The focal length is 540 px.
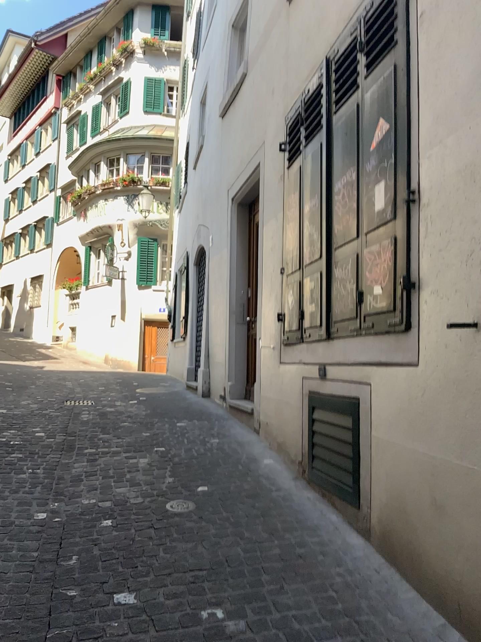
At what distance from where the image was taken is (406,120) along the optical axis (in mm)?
2711

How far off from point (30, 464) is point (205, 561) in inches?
84.4

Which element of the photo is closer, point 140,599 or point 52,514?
point 140,599

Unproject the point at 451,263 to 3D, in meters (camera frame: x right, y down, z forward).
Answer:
(0.89, -0.24, 2.27)

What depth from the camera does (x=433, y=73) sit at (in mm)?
2426

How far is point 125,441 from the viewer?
4.99 m

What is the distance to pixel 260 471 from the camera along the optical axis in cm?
422

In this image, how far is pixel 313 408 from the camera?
154 inches

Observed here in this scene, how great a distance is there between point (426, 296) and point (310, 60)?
2.58 metres

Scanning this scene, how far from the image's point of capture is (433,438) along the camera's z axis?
2.37 m

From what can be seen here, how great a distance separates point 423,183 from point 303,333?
1.92 m

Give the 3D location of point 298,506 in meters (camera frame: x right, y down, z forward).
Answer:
(0.37, 1.21, 3.47)

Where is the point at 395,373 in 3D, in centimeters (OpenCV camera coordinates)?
(79, 28, 275)

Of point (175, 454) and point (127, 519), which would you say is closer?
point (127, 519)

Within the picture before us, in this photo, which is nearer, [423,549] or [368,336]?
[423,549]

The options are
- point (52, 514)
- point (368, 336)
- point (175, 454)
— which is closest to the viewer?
point (368, 336)

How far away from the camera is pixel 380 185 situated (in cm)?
296

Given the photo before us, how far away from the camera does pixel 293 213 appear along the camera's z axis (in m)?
4.53

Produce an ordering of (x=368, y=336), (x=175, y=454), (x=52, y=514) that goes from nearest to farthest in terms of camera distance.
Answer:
(x=368, y=336)
(x=52, y=514)
(x=175, y=454)

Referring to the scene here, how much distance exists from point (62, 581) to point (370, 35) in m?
3.42

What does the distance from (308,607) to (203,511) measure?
1193 mm

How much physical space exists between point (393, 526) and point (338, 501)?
728mm

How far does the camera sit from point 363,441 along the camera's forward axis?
3094 mm
